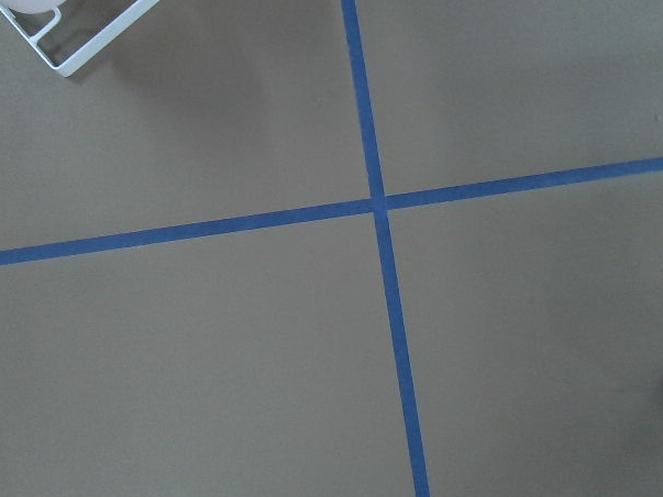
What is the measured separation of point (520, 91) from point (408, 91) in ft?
0.262

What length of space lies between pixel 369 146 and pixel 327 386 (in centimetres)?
17.1

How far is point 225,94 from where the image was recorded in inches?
14.25

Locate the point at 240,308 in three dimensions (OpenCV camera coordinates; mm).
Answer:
(-64, 42, 357)

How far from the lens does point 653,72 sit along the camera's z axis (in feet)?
1.213

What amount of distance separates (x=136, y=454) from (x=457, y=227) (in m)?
0.275

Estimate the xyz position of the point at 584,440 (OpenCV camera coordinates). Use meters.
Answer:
(0.178, 0.135, 0.358)

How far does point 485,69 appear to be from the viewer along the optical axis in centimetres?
36.7

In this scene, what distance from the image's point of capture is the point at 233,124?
0.361 metres

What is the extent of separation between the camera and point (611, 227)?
14.36 inches

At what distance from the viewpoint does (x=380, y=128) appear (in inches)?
14.32

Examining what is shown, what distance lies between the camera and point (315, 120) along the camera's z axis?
0.363 m

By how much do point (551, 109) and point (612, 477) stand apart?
264mm

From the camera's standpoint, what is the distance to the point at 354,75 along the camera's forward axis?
365 millimetres

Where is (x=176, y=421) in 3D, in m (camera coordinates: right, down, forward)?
(-0.108, 0.121, 0.353)

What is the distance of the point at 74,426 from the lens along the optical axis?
0.351m

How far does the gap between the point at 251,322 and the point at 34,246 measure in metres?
0.161

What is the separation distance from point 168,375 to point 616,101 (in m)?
0.371
